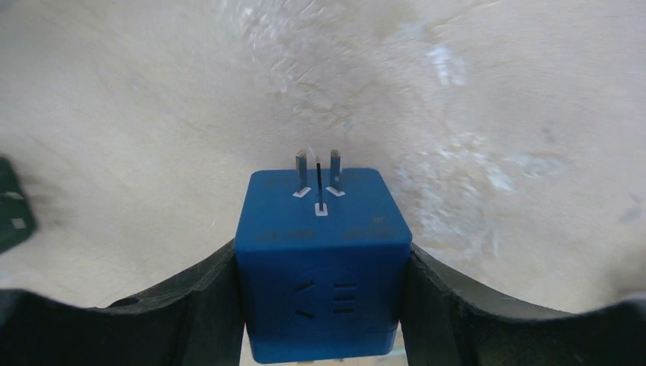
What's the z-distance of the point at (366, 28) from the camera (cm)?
16.4 centimeters
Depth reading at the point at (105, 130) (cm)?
19.2 centimeters
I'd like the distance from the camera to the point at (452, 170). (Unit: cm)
18.6 centimeters
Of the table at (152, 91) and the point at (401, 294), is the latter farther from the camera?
No
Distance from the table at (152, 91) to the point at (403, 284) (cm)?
16.5 centimeters
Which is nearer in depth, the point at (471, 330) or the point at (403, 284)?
The point at (471, 330)
